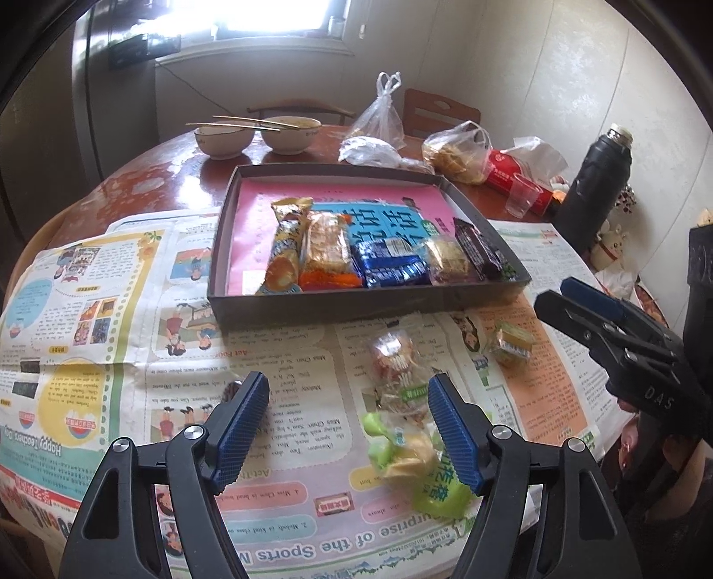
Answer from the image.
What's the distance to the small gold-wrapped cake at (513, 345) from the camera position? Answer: It's roughly 20.8 centimetres from the lens.
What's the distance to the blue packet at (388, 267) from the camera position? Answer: Its depth is about 22.6 centimetres.
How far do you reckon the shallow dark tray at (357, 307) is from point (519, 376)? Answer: ~16.5 centimetres
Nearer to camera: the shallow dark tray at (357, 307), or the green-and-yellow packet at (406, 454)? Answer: Should be the green-and-yellow packet.
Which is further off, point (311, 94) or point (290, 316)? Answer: Point (311, 94) is further away.
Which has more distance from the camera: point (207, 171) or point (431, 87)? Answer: That's point (431, 87).
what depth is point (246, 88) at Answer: Estimated at 89.2 centimetres.
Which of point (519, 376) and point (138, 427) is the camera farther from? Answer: Farther: point (519, 376)
